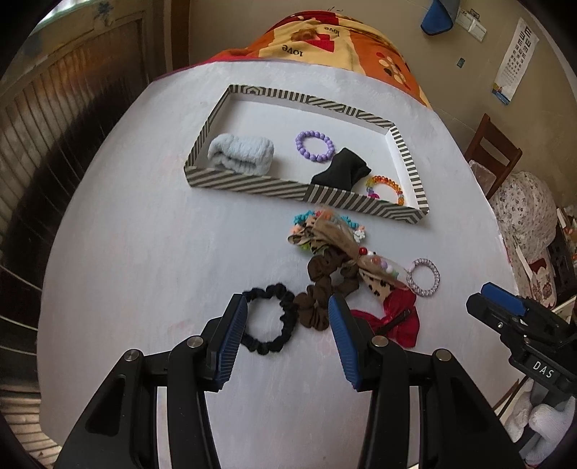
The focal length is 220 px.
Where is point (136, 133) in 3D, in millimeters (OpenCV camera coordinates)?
(-262, -187, 282)

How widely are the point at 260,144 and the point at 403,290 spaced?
0.248 meters

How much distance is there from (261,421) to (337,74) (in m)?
0.608

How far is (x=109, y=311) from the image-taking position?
0.171 m

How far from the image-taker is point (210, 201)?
251mm

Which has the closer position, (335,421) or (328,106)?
(335,421)

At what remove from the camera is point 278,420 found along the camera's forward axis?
0.525 feet

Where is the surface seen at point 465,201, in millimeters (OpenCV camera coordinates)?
(403, -92, 378)

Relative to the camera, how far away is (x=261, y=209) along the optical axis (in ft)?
0.847

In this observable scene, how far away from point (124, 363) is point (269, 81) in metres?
0.484

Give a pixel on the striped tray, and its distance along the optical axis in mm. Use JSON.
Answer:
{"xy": [252, 186], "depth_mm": 251}

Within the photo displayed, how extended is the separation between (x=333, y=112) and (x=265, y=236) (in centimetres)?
29.6

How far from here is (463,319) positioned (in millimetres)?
245

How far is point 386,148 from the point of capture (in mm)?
375

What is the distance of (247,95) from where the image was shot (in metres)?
0.345

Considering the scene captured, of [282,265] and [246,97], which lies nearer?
[282,265]

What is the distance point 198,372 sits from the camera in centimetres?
6.3

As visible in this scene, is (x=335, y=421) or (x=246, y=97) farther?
(x=246, y=97)
